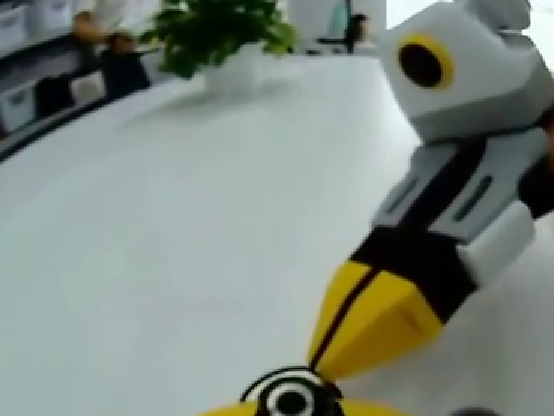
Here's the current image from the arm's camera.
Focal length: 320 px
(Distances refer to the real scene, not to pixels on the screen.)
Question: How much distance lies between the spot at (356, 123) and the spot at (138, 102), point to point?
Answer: 71.5 cm.

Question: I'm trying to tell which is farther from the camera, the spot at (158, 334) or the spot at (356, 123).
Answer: The spot at (356, 123).

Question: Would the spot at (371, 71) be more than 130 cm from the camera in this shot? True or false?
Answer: False.

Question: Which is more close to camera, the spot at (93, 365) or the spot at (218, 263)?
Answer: The spot at (93, 365).

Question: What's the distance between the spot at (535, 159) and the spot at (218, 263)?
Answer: 20.5 cm.

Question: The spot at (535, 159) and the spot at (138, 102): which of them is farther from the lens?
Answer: The spot at (138, 102).

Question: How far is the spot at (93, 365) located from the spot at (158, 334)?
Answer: 4.9 cm.

